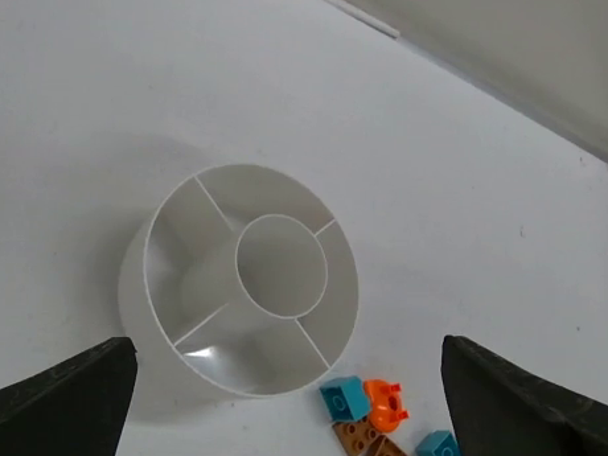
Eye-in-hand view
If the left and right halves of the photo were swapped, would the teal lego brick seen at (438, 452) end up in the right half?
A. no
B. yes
A.

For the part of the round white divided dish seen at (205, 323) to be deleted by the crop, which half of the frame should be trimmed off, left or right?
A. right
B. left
B.

